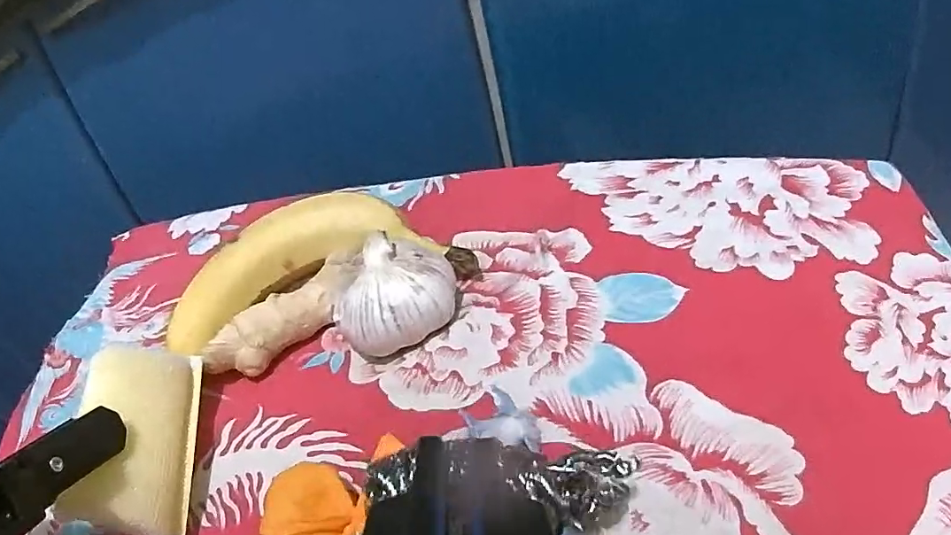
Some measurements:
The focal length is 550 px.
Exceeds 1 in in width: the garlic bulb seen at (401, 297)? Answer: Yes
